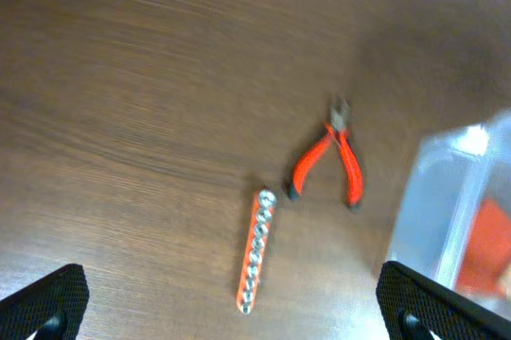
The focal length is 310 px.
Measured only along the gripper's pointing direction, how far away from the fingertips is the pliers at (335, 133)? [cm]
22.3 centimeters

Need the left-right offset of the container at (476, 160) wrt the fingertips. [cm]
Right 17.5 centimeters

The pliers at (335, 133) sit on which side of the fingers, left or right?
Right

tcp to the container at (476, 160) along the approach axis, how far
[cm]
13.1 centimeters

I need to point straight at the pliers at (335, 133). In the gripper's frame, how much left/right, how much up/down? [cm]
Right 10.1 centimeters, down 3.0 centimeters

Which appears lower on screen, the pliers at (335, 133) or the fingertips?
The fingertips

